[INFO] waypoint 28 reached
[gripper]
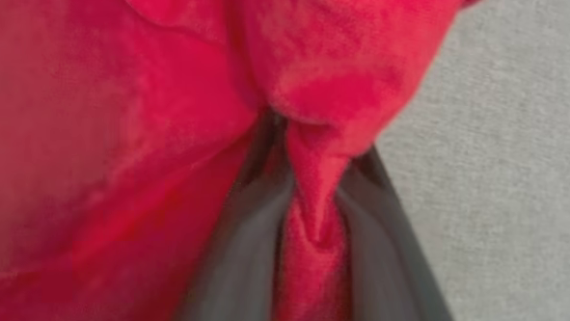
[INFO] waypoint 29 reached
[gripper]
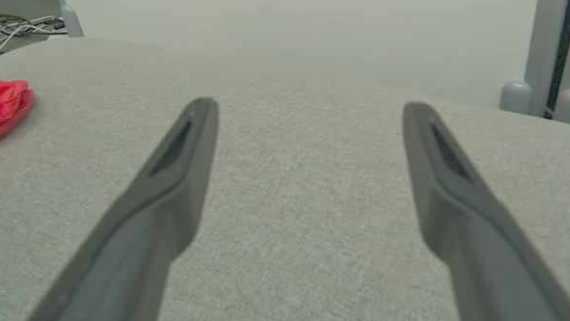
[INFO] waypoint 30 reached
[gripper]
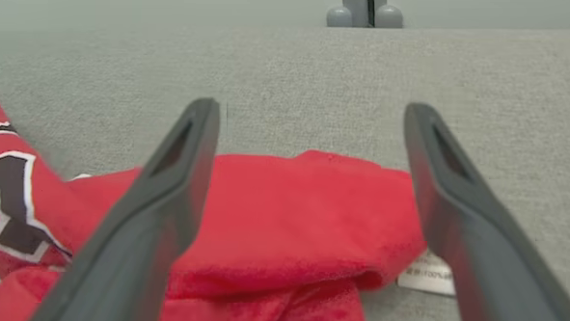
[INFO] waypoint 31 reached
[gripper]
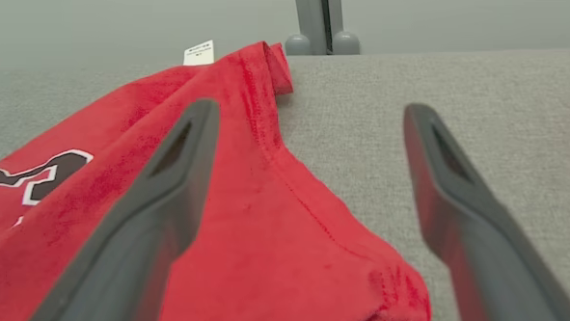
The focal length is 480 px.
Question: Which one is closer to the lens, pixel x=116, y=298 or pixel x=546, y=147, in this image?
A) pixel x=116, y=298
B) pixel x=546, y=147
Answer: A)

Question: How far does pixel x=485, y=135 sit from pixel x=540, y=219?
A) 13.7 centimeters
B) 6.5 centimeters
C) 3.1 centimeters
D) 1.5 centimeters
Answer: B)

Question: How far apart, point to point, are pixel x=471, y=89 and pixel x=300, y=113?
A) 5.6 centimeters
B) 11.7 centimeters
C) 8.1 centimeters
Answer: B)

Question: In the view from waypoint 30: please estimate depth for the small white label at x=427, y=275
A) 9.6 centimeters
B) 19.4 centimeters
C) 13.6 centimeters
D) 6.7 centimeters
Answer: B)

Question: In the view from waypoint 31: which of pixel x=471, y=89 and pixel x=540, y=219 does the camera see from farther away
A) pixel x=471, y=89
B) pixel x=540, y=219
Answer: A)

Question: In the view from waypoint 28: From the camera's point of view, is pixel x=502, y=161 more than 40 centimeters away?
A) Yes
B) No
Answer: B)

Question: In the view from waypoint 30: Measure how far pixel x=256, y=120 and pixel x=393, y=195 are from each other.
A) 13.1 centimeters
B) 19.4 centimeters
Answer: A)

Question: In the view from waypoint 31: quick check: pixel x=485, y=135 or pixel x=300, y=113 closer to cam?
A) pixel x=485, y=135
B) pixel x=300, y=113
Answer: A)

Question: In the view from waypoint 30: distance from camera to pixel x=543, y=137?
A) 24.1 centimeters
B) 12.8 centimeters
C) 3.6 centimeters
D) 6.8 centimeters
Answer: A)

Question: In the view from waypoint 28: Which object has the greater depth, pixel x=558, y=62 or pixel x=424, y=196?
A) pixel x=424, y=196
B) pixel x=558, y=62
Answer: B)

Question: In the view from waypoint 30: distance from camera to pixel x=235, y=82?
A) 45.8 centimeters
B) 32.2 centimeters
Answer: B)

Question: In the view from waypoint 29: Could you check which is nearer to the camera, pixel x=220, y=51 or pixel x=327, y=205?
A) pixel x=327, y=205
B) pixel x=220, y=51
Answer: A)

